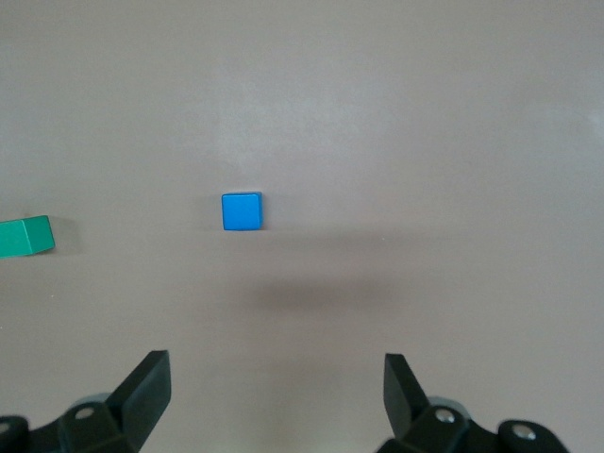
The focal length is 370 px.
(1) How much left-right adjustment before the fingers are lined up with the blue block at [242, 208] (centimetres)? Return JSON. Positive means right.
Solution: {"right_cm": -7.0}
(2) Along the approach direction, how far is the blue block at [242, 208] past the fingertips (centimetres)? Return JSON.
Solution: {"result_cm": 33.8}
(3) Going by the picture from the wrist, should the gripper shift up or shift down to point at the blue block at [242, 208]? Return JSON.
Solution: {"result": "up"}
